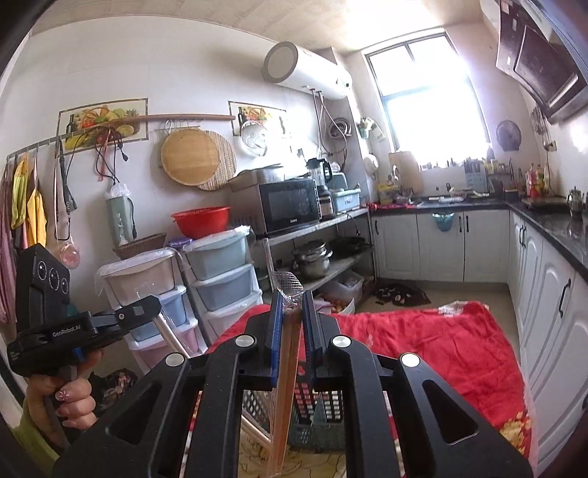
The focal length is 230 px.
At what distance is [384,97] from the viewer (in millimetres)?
2036

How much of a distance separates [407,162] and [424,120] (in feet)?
1.78

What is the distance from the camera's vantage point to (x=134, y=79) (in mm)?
842

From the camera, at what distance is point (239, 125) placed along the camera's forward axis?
1.41 meters

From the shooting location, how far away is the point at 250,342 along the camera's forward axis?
0.263 feet

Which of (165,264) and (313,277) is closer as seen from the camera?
(165,264)

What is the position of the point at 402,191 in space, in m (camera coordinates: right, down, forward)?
(1.107, -0.507, 2.020)

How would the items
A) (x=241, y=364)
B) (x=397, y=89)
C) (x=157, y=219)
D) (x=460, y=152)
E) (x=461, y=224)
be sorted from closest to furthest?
(x=241, y=364), (x=157, y=219), (x=461, y=224), (x=460, y=152), (x=397, y=89)

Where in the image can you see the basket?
[316, 415]

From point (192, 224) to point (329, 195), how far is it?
3.032ft

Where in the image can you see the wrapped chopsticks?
[284, 386]

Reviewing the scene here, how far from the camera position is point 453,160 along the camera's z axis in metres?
1.70

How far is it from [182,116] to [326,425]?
58.95 inches

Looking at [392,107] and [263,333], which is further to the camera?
[392,107]

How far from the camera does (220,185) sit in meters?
1.30

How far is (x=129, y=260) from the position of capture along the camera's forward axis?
2.298ft

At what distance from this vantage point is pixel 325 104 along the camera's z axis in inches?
80.08

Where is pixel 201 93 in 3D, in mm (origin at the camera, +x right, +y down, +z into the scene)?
(-607, -1001, 1185)

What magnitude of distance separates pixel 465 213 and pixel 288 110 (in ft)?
5.54
